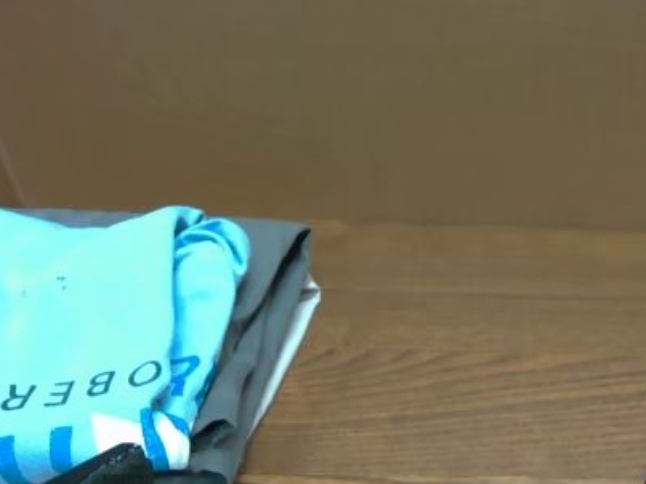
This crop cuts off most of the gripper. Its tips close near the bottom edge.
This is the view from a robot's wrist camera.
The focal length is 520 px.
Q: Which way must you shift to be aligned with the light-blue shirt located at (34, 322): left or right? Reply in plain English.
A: That's left.
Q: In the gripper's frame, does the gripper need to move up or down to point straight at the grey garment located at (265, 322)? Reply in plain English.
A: In the gripper frame, pointing straight at the grey garment located at (265, 322) requires the gripper to move down.
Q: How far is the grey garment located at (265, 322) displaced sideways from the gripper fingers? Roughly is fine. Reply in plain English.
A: Roughly 9 centimetres to the left for the grey garment located at (265, 322).
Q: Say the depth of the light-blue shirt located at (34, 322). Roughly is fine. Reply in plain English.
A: Approximately 25 centimetres.
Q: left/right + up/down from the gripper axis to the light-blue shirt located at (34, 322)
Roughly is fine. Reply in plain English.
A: Aligning the claw with the light-blue shirt located at (34, 322) in the tool frame takes 18 centimetres to the left and 5 centimetres down.
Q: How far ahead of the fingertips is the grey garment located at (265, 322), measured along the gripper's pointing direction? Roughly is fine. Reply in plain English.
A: Approximately 24 centimetres.
